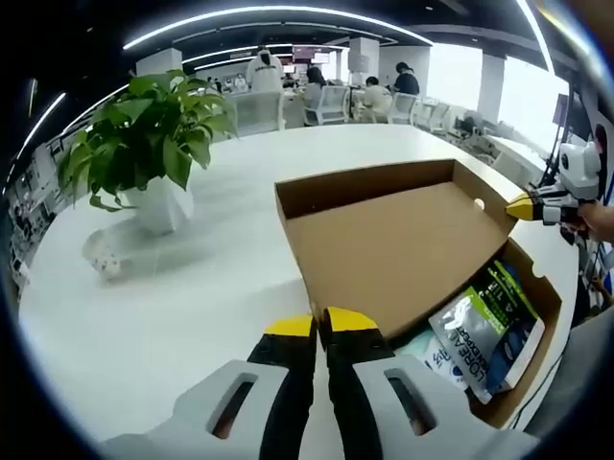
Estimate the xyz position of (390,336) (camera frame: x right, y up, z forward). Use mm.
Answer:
(55, -85, 128)

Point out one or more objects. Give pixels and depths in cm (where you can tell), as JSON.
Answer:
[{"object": "brown cardboard shoe box", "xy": [537, 287]}, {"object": "leafy potted plant", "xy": [144, 144]}, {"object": "white table", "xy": [192, 317], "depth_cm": 21.4}]

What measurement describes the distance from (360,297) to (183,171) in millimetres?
254

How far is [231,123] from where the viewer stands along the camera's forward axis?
14.54 inches

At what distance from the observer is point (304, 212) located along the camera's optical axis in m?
0.218

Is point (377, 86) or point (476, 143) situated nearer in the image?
point (377, 86)

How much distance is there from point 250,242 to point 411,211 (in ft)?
0.807

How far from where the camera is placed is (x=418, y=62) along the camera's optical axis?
12.415 ft

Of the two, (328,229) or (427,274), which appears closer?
(427,274)

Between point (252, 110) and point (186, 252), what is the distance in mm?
1544

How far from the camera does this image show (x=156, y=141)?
0.700 feet

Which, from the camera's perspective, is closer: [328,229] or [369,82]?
[328,229]

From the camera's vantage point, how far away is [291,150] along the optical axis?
2.076 ft

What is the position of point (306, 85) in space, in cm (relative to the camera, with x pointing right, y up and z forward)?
(-14.1, 189.1, 235.7)

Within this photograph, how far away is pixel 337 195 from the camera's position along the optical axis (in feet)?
0.724

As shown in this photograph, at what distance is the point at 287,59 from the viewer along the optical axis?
440.9cm

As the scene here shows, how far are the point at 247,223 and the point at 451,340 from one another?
35.5 centimetres

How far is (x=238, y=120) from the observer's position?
146.8 cm
